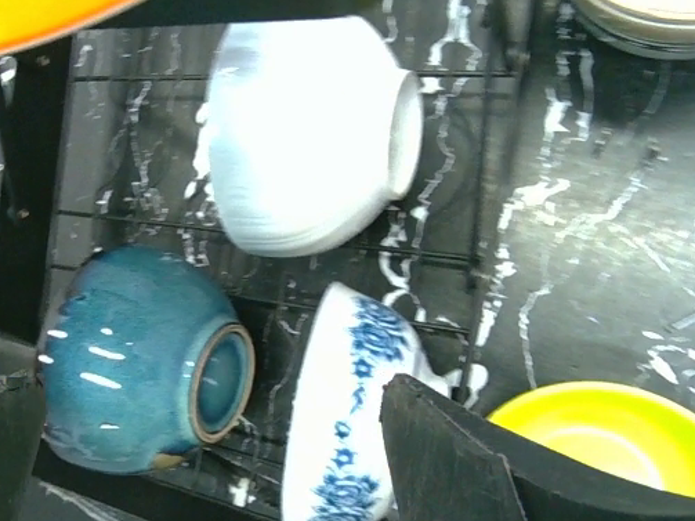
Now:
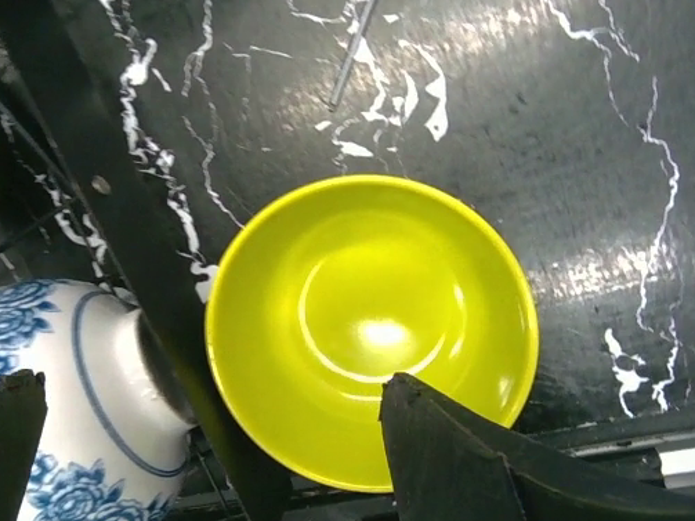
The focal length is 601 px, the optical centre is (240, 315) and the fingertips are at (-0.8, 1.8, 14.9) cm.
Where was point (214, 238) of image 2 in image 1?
[498, 347]
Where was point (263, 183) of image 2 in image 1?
[571, 340]
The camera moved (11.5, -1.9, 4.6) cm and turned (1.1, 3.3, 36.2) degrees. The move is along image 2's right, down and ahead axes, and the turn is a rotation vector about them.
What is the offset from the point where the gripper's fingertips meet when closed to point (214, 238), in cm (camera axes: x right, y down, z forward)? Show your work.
Match in image 1: (498, 347)
Lens distortion: small
With the camera's turn undone = (498, 347) rotated by (-1.1, -3.3, -36.2) degrees = (433, 212)
Disparity in x = 433 - 214 = 219 px
Pixels from centre = 433 - 240 = 193 px
Depth = (focal length * move right - pixels from centre * move ahead) / disparity = (601 * 11.5 - 193 * 4.6) / 219 = (6911.5 - 887.8) / 219 = 6023.7 / 219 = 27.5 cm
Right of the camera = (x - centre x) * depth / focal length = (214 - 240) * 27.5 / 601 = -1.2 cm
Down from the camera = (y - centre y) * depth / focal length = (238 - 315) * 27.5 / 601 = -3.5 cm
From the fingertips = (right, down, depth) - fingertips = (-1.2, -3.5, 27.5) - (-0.8, 1.8, 14.9) = (-0.4, -5.3, 12.6) cm
Between the fingers? no
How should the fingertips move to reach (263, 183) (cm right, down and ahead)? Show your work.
Match in image 1: (571, 340)
Lens distortion: small
With the camera's turn undone = (571, 340) rotated by (-1.1, -3.3, -36.2) degrees = (485, 166)
Disparity in x = 485 - 263 = 222 px
Pixels from centre = 485 - 240 = 245 px
Depth = (focal length * move right - pixels from centre * move ahead) / disparity = (601 * 11.5 - 245 * 4.6) / 222 = (6911.5 - 1127) / 222 = 5784.5 / 222 = 26.1 cm
Right of the camera = (x - centre x) * depth / focal length = (263 - 240) * 26.1 / 601 = 1.0 cm
Down from the camera = (y - centre y) * depth / focal length = (183 - 315) * 26.1 / 601 = -5.7 cm
From the fingertips = (right, down, depth) - fingertips = (1.0, -5.7, 26.1) - (-0.8, 1.8, 14.9) = (1.8, -7.5, 11.2) cm
Between the fingers? no
